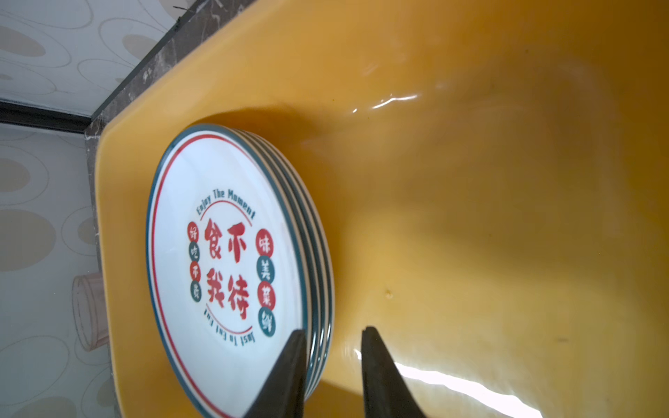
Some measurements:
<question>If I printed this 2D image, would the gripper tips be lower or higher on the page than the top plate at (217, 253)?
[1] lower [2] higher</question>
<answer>[1] lower</answer>
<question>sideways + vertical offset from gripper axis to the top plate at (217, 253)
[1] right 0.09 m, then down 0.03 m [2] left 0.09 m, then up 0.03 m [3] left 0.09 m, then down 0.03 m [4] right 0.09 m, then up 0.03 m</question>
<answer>[3] left 0.09 m, then down 0.03 m</answer>
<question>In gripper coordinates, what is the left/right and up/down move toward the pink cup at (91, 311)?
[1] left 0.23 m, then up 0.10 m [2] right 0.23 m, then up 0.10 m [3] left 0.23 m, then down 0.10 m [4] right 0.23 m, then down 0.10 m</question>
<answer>[3] left 0.23 m, then down 0.10 m</answer>
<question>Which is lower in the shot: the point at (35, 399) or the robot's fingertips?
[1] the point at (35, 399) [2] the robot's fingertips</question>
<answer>[1] the point at (35, 399)</answer>
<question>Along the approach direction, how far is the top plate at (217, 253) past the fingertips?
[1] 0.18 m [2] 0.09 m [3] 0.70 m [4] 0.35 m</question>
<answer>[2] 0.09 m</answer>
